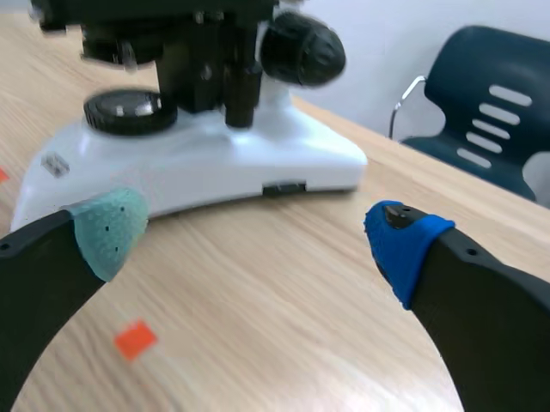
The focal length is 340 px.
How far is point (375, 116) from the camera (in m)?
1.195
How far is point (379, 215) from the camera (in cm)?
10.3
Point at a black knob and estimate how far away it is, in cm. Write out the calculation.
Position in the image: (302, 53)
Opposite edges: (263, 38), (345, 65)
Apparent size = √((345 - 263)² + (65 - 38)²) = 86 px
Actual size ≈ 6.7 cm
Distance = focal length · actual size / apparent size = 340 · 6.7 / 86 = 26.5 cm
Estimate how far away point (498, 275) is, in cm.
6.7
